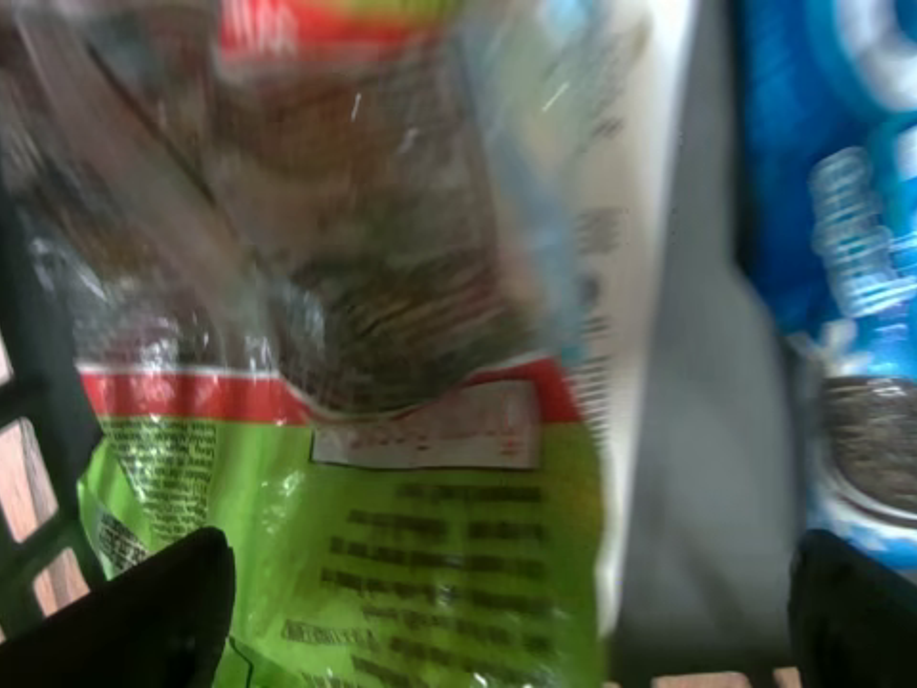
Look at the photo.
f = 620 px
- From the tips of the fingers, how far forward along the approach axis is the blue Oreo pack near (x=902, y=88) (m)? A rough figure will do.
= 0.04
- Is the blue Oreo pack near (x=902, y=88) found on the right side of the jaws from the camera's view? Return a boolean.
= True
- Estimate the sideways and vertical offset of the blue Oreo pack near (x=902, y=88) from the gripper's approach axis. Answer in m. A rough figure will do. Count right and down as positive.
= (0.07, -0.07)
